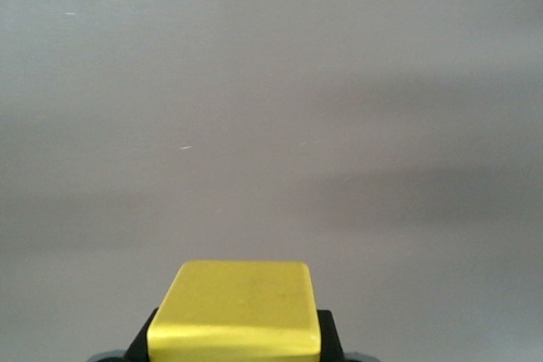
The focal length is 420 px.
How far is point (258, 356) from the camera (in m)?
0.119
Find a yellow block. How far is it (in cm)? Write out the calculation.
Location: (234, 331)
Endpoints: (149, 350), (319, 350)
Size in the image = 319 - 149 = 170 px
Physical size ~ 4.9 cm
Depth = focal length * physical size / size in the image = 420 * 4.9 / 170 = 12.1 cm
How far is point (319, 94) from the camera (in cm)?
36.7
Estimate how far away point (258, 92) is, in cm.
36.7
